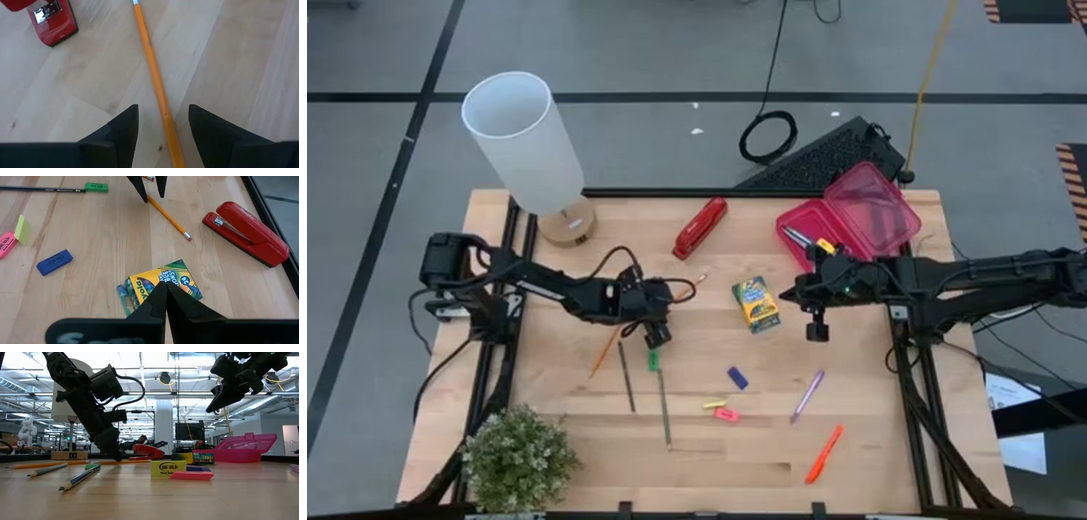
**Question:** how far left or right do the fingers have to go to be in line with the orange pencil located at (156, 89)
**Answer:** Left 0.5cm.

